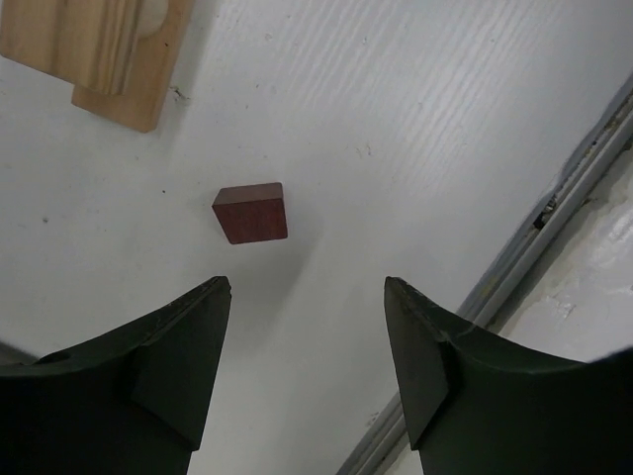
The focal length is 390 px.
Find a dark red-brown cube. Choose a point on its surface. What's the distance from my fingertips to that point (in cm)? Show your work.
Where the fingertips would meet: pixel (304, 285), depth ≈ 14.9 cm
Dark red-brown cube: pixel (250, 213), depth ≈ 17.3 cm
Forward = object depth - fingertip depth = 17.3 - 14.9 = 2.4 cm
Right of the fingertips ≈ -2.5 cm
Down from the fingertips ≈ -2.9 cm
Distance = sqrt(forward^2 + right^2 + down^2) = sqrt(2.4^2 + (-2.5)^2 + (-2.9)^2) = 4.5 cm
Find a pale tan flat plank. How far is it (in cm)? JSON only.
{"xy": [138, 89], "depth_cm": 15.2}
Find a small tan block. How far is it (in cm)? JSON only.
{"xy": [69, 36], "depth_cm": 10.4}
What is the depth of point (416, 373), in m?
0.102
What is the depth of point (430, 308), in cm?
10.7
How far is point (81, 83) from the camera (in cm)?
10.9
